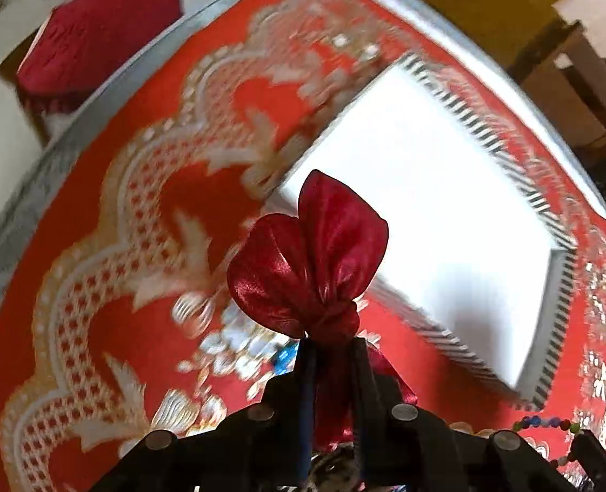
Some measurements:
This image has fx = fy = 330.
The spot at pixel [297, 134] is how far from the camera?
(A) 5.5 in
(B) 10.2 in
B
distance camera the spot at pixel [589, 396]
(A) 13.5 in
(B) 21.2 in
A
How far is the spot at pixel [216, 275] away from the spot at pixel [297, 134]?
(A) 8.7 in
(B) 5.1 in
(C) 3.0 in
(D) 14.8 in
B
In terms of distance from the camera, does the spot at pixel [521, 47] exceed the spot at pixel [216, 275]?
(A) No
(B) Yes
B
